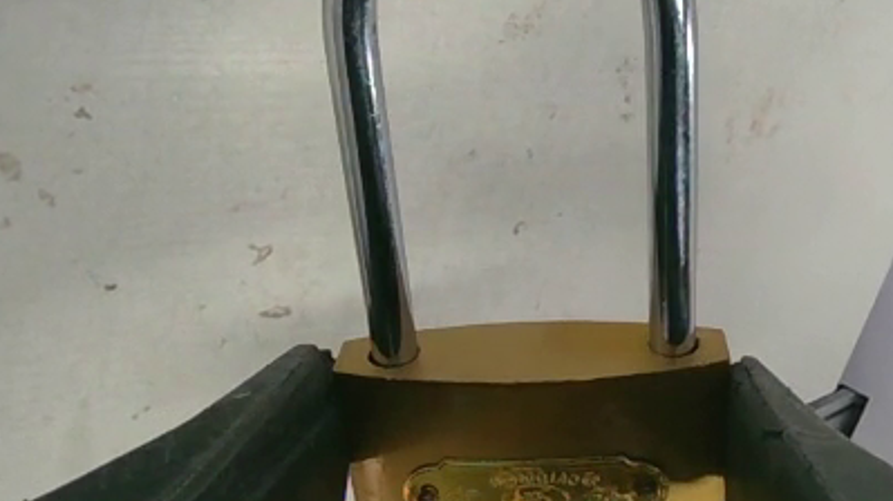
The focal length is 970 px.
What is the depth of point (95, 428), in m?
0.274
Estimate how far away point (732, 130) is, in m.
0.449
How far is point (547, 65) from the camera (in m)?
0.338
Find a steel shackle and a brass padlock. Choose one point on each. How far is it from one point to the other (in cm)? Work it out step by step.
Steel shackle: at (513, 92), depth ≈ 33.2 cm
Brass padlock: at (542, 484), depth ≈ 14.0 cm
Difference across the image ≈ 9.1 cm
Depth difference = 33.2 − 14.0 = 19.2 cm
Total distance = √(difference across the image² + depth difference²) = √(9.1² + 19.2²) = 21.2 cm
